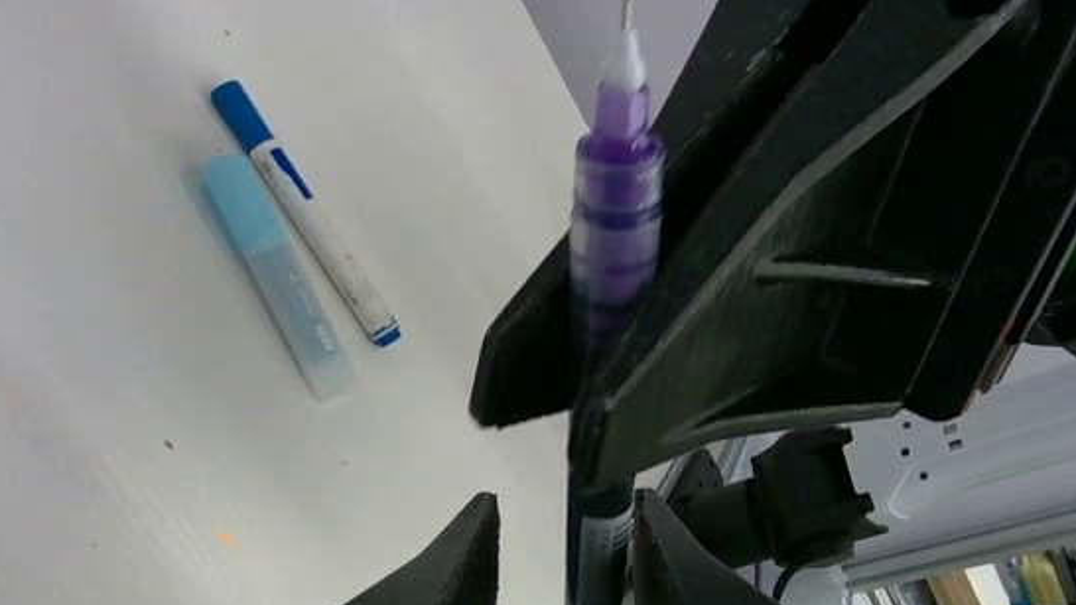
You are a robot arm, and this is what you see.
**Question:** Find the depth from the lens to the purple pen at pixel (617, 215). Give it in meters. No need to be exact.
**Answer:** 0.08 m.

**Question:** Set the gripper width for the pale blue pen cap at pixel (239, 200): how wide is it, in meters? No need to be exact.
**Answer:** 0.02 m.

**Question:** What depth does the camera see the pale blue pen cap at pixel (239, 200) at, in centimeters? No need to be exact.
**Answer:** 34 cm.

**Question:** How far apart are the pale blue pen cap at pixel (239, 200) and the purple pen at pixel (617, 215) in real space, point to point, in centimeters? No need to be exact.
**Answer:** 31 cm.

